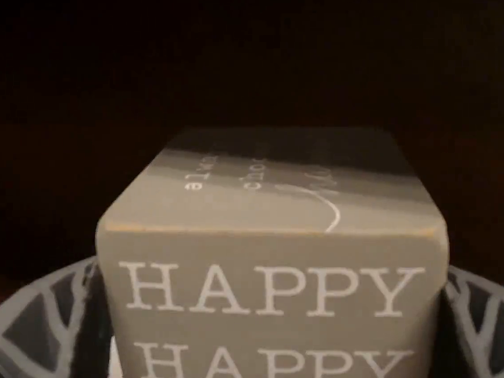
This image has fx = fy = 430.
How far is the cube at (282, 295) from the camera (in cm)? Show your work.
Physical size ≈ 7.2 cm
Endpoints: (108, 295), (439, 295)
Size in the image = 439 − 108 = 331 px
Distance from the camera = focal length × physical size ÷ size in the image = 430 × 7.2 ÷ 331 = 9.4 cm
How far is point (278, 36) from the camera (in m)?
0.32
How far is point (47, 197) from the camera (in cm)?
46.6
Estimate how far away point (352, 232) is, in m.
0.09
